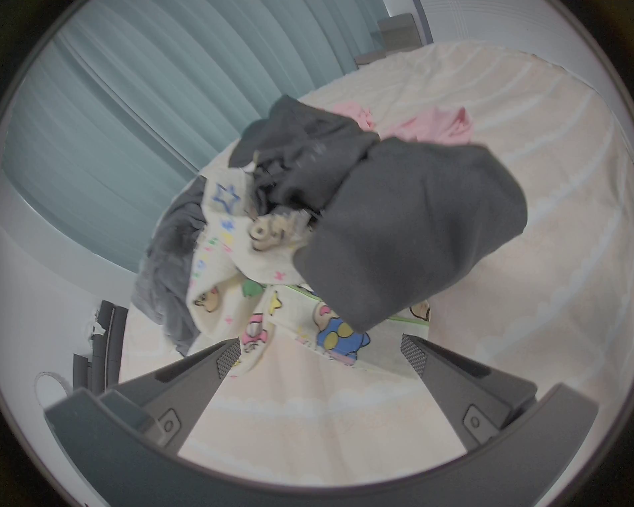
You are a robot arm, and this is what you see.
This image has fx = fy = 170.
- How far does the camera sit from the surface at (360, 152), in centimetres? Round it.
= 10
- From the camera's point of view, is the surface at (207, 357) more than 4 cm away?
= yes
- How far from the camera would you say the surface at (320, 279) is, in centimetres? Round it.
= 9
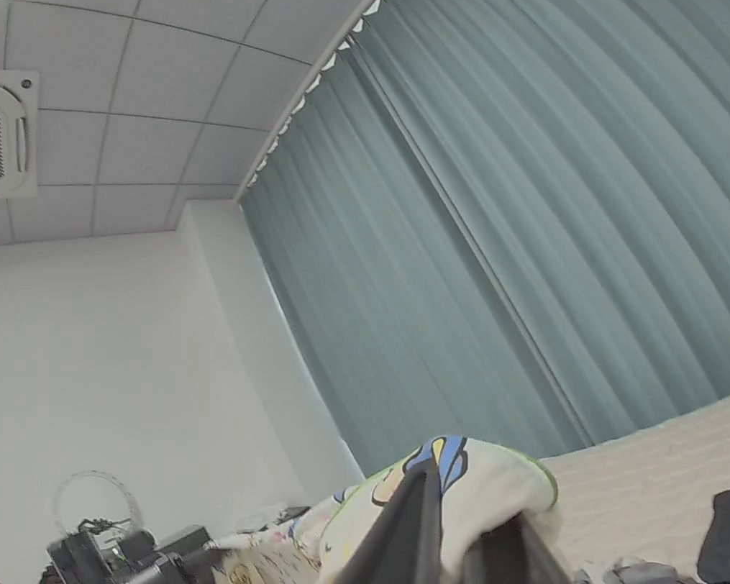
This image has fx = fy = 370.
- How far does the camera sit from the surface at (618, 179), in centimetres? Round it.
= 116
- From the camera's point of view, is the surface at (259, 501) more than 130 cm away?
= yes
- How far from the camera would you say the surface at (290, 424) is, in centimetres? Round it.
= 250
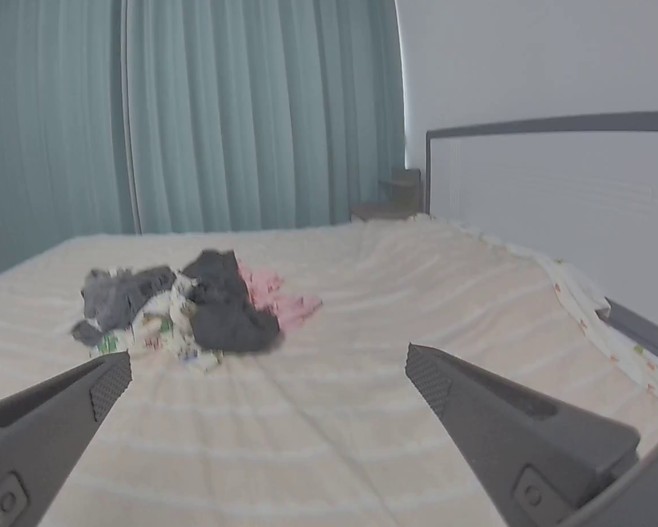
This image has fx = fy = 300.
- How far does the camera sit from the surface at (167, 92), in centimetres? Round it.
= 132
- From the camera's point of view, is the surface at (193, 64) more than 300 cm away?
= no
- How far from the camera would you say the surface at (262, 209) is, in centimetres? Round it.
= 170
